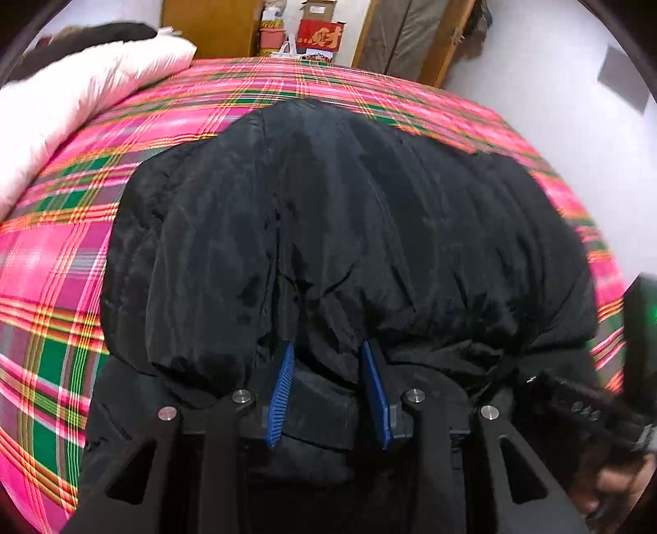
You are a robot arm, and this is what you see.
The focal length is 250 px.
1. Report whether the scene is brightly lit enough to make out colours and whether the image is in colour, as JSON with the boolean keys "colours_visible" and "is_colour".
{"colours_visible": true, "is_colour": true}
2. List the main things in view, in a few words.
Black jacket, plaid bedding, pillow, boxes, gripper
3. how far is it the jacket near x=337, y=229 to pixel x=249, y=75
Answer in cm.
71.0
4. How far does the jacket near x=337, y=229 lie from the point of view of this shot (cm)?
11.4
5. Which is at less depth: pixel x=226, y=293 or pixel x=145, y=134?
pixel x=226, y=293
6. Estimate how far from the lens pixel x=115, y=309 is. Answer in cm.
10.0
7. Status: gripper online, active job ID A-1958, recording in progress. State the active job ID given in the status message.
A-1958
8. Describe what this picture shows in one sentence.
A black gripper with blue-lined fingertips is at a bundled black puffy garment lying on a bed with bright pink plaid bedding.
